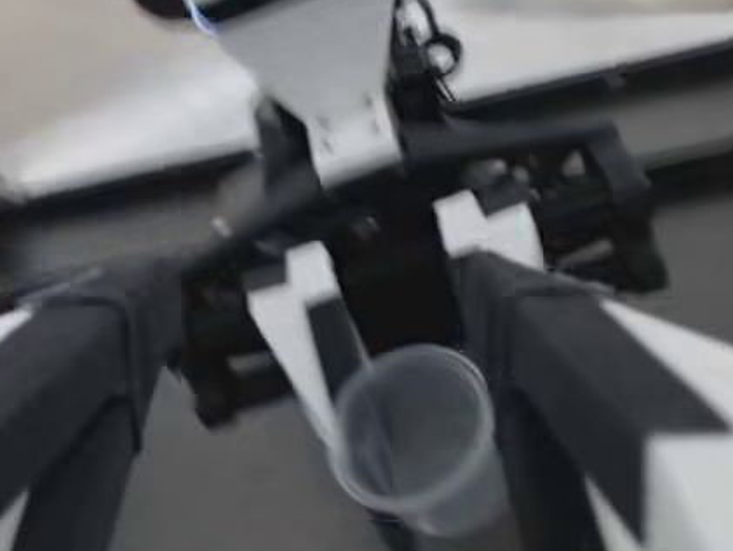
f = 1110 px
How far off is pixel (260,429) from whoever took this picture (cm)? 56.9 cm
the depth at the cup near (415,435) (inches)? 10.5 in
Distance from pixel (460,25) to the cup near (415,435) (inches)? 31.5 in
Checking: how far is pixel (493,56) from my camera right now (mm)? 986 mm
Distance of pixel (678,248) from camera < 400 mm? no
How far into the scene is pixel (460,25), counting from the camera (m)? 1.018 m
